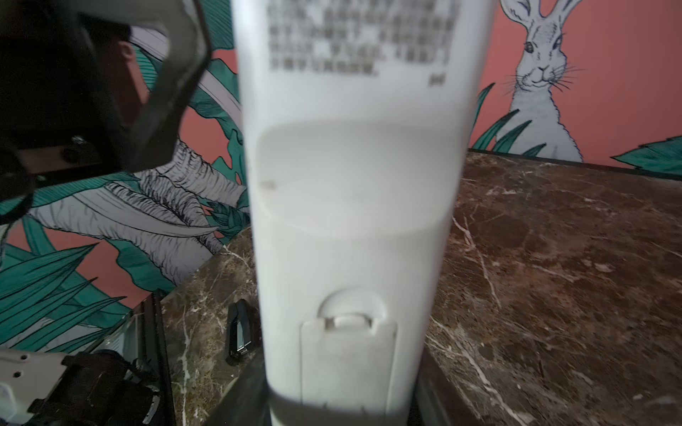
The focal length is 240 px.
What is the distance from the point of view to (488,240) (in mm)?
371

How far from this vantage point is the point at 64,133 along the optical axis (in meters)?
0.101

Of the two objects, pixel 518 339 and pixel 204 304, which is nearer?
pixel 518 339

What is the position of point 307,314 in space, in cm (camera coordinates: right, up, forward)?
(-0.7, -2.1, 5.7)

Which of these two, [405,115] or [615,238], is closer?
[405,115]

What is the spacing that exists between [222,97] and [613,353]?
0.798m

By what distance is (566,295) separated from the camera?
0.939ft

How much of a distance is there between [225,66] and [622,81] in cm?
74.3

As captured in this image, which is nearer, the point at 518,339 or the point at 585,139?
the point at 518,339

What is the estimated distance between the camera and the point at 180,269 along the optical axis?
0.668 meters

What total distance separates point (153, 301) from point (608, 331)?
0.850 metres

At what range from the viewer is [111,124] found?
96 mm

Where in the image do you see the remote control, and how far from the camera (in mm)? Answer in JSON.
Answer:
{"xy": [350, 206], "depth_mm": 48}

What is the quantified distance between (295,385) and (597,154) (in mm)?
579

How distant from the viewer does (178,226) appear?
63.4 cm

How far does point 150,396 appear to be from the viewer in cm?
39.5

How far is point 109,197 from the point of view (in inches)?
20.92

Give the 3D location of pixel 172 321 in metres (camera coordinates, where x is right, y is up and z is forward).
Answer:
(-0.373, -0.211, 0.535)
